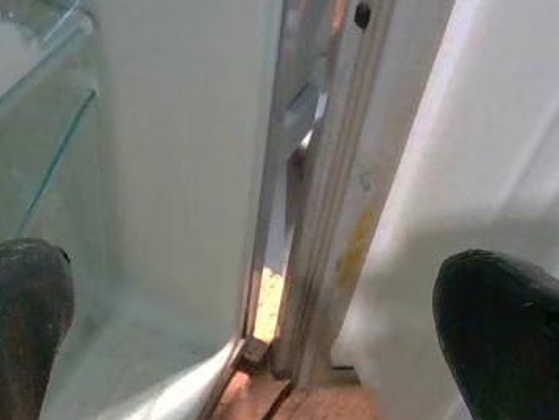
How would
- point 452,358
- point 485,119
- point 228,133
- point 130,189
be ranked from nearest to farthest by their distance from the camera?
point 452,358 → point 485,119 → point 228,133 → point 130,189

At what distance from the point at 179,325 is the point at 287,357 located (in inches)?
2.92

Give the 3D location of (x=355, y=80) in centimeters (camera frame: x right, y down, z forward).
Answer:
(2.9, -5.0, 25.5)

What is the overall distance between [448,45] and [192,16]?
0.098m

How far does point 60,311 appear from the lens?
0.094 m

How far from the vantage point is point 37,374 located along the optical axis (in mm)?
84

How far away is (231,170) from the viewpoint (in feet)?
1.031

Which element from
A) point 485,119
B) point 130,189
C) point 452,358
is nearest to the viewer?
point 452,358

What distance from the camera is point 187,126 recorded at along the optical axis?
0.301 m

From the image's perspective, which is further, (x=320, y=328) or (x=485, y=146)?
(x=320, y=328)

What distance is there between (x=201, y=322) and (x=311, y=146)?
0.570 feet

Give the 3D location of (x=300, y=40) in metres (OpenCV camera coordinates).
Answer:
(0.007, -0.066, 0.256)

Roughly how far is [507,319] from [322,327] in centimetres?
29.9

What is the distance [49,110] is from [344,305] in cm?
18.4

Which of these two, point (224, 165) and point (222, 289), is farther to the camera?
point (222, 289)

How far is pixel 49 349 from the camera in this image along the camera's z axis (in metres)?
0.089

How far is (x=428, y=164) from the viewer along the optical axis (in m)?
0.267

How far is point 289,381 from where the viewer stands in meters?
0.451

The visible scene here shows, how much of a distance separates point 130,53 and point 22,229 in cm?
9.5

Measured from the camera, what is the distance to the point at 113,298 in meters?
0.416

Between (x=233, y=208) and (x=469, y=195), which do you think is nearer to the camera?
(x=469, y=195)

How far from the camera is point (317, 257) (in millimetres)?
337

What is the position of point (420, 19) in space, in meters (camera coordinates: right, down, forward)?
(0.047, -0.065, 0.228)
